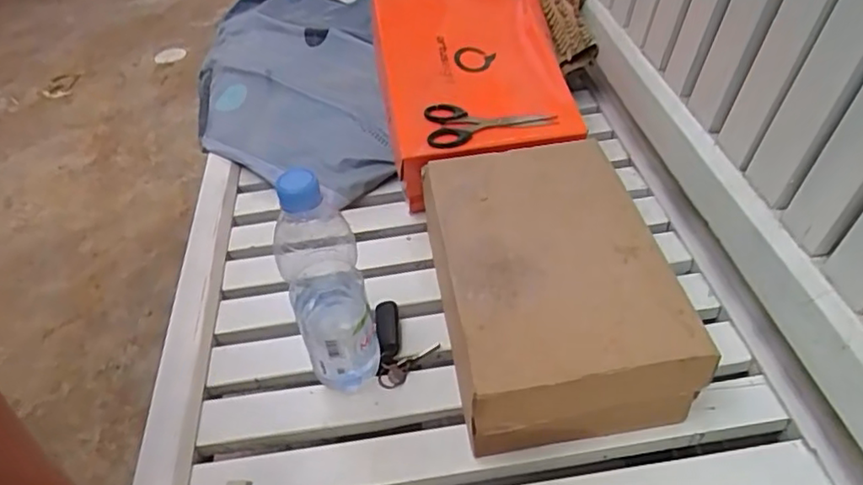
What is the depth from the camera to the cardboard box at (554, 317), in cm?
62.1
